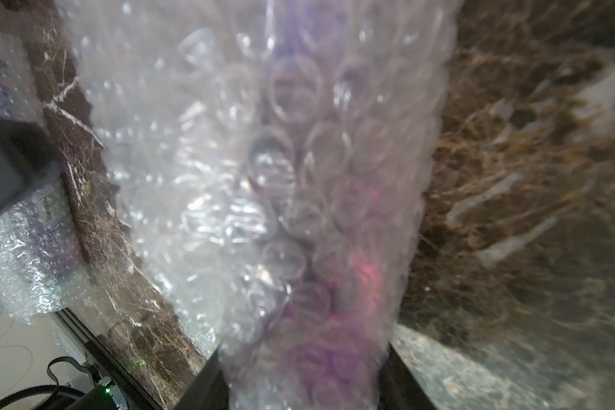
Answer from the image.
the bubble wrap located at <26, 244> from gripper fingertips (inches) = 12.3
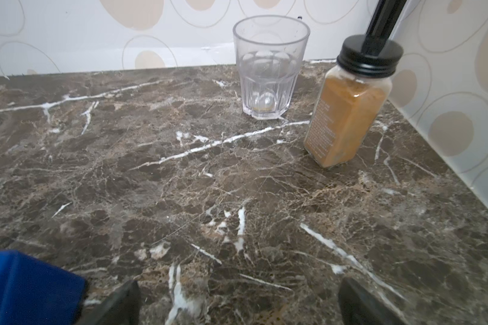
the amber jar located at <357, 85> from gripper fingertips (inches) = 6.3
